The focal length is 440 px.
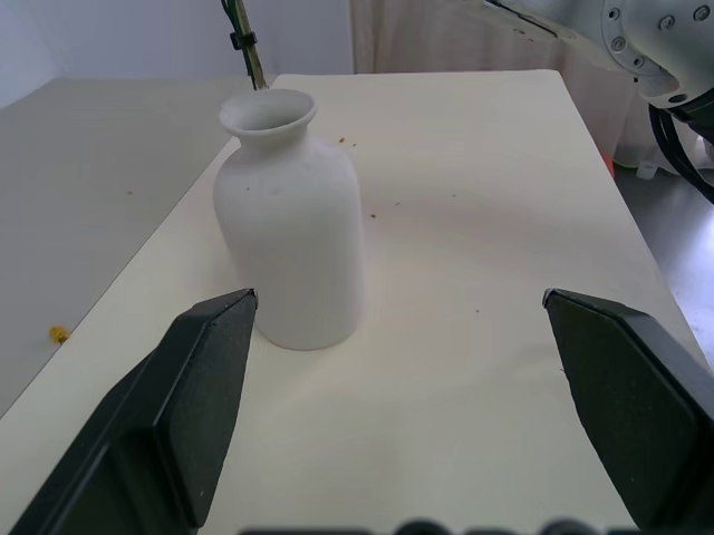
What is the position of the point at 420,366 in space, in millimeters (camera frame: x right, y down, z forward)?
(36, 56, 255)

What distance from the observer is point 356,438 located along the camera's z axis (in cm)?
22.5

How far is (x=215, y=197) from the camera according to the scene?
222 millimetres

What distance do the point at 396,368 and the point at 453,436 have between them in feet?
0.166

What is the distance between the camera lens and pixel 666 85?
8.56 inches

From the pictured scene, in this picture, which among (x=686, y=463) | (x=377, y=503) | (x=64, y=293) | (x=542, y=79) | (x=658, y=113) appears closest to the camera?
(x=686, y=463)

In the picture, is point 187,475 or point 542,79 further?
point 542,79

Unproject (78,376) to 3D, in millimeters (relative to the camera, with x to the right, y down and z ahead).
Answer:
(-170, 65, 266)

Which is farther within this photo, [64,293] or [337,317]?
[64,293]

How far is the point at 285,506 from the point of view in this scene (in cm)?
20.3

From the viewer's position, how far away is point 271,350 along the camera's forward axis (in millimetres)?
272

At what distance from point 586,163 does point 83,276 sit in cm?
44.6

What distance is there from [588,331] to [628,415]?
0.018 meters

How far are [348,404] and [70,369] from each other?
0.176 m

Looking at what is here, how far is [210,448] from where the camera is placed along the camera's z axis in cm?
7.3

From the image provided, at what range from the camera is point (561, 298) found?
0.310 feet

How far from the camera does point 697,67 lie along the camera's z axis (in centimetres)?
20.1

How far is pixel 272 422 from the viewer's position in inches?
9.26

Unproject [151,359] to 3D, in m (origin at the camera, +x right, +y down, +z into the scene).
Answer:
(-0.032, 0.014, 0.069)

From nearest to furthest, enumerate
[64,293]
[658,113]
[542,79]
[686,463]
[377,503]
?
[686,463] → [377,503] → [658,113] → [64,293] → [542,79]

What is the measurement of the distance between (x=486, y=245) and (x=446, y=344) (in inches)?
3.95

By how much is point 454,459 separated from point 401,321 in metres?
0.093

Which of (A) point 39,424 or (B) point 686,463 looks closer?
(B) point 686,463
